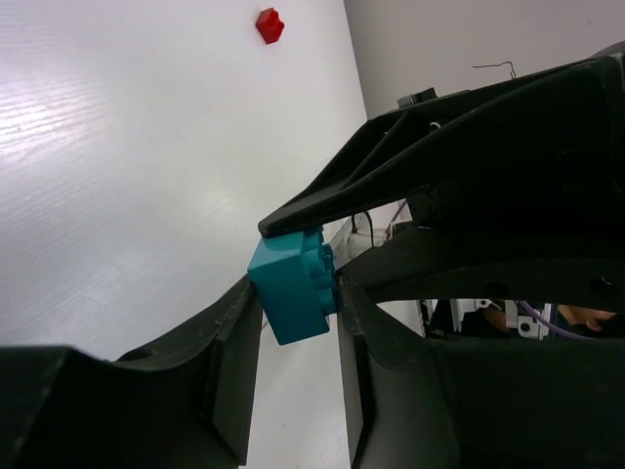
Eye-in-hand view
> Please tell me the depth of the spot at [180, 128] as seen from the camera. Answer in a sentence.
In camera coordinates, the spot at [180, 128] has a depth of 15.9 in.
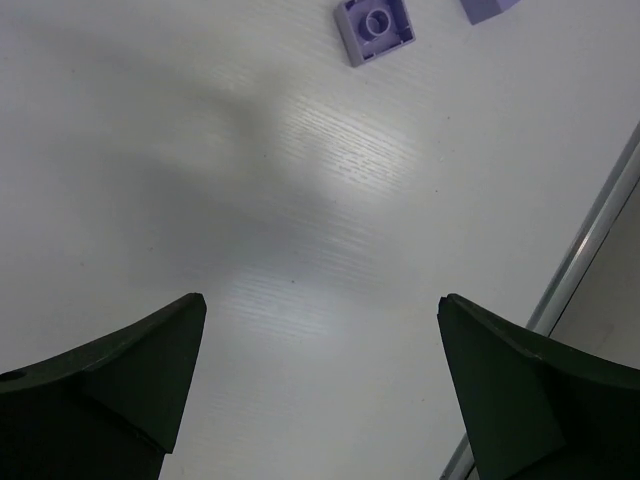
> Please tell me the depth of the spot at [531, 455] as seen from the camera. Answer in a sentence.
In camera coordinates, the spot at [531, 455] has a depth of 3.3 in.
